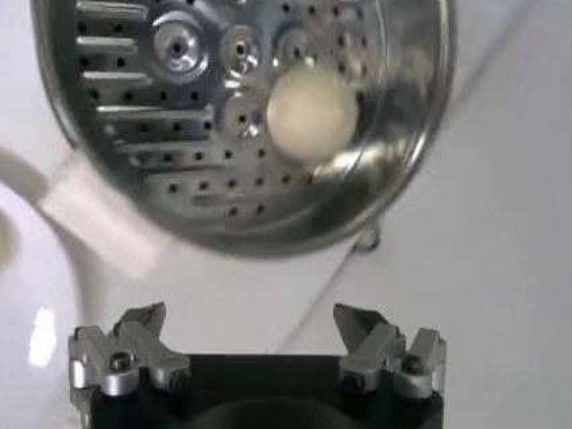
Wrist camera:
What's the grasp width for the smooth matt dough bun at (313, 111)? Answer in centimeters. No need to be exact. Answer in JSON.
Answer:
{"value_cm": 7}
What depth does the camera see the smooth matt dough bun at (313, 111) at? Answer in centimeters. No need to be exact. Answer in JSON.
Answer:
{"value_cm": 33}
